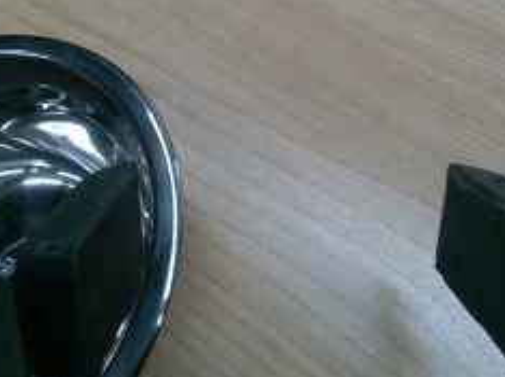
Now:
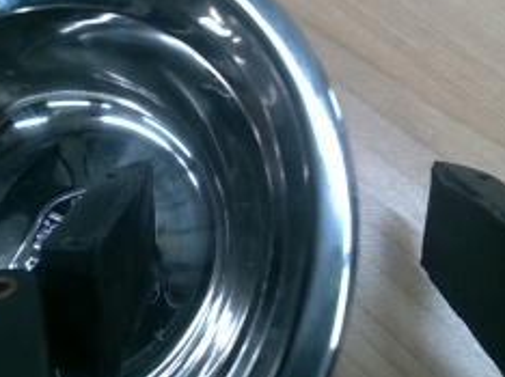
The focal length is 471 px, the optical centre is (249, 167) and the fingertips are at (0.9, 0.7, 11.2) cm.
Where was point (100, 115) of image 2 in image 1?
[32, 178]
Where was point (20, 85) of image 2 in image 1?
out of view
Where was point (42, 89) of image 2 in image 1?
out of view
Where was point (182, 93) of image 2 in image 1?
[95, 155]
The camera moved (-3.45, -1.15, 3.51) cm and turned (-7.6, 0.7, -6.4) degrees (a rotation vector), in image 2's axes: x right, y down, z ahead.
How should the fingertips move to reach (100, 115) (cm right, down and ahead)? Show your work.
Same point in image 1: (32, 178)
Lens distortion: small
Corrected for the turn = (32, 178) rotated by (7.6, -0.7, 6.4) degrees = (27, 90)
Disparity in x = 27 − 100 = -73 px
Pixels from centre = 27 − 249 = -222 px
Depth = (focal length × move right − pixels from centre × move ahead) / disparity = (471 × (-3.45) − (-222) × 3.51) / (-73) = (-1624.95 − (-779.22)) / (-73) = -845.73 / (-73) = 11.6 cm
Right of the camera = (x − centre x) × depth / focal length = (100 − 249) × 11.6 / 471 = -3.7 cm
Down from the camera = (y − centre y) × depth / focal length = (115 − 167) × 11.6 / 471 = -1.3 cm
Offset = (right, down, depth) − fingertips = (-3.7, -1.3, 11.6) − (0.9, 0.7, 11.2) = (-4.6, -2.0, 0.4) cm
Is that point where the fingertips would close? maybe
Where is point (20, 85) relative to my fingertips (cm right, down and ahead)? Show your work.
Same point in image 1: out of view, so can't triangulate
Estimated depth ≈ 12.9 cm
Right of the camera = (x − centre x) × depth / focal length = (20 − 249) × 12.9 / 471 = -6.3 cm
Down from the camera = (y − centre y) × depth / focal length = (85 − 167) × 12.9 / 471 = -2.2 cm
Offset = (right, down, depth) − fingertips = (-6.3, -2.2, 12.9) − (0.9, 0.7, 11.2) = (-7.2, -2.9, 1.7) cm
Is that point where the fingertips would close? no
